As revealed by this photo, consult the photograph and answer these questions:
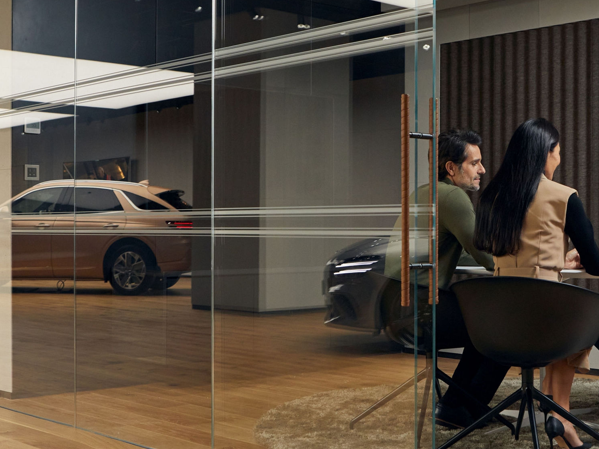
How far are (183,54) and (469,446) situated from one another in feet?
7.49

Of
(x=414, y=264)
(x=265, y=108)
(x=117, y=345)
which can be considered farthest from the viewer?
(x=117, y=345)

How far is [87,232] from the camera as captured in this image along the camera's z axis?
4.17 meters

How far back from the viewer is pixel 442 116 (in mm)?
6428

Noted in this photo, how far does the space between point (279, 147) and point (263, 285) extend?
544mm

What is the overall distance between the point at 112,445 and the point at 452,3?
4339 mm

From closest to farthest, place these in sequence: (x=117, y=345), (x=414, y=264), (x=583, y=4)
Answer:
(x=414, y=264) → (x=117, y=345) → (x=583, y=4)

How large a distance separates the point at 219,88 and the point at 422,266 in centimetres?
128

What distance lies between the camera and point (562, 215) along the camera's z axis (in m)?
3.17

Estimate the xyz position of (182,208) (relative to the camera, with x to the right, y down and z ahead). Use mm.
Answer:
(-571, -78, 3847)

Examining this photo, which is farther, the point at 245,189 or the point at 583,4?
the point at 583,4

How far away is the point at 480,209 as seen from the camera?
3.34m

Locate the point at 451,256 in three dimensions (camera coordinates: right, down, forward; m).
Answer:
(0.65, 0.14, 3.28)

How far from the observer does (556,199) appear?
125 inches

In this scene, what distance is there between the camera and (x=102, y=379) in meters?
3.97

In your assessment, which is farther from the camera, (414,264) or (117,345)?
(117,345)

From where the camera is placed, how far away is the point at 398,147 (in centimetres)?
258

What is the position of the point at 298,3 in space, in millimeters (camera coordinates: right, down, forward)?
(-4, -841, 2942)

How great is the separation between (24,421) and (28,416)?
4.9 inches

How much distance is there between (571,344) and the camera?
2.98m

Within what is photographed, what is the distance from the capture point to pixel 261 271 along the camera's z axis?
10.1ft

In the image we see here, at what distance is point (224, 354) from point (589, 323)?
1.48 metres

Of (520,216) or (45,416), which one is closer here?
(520,216)
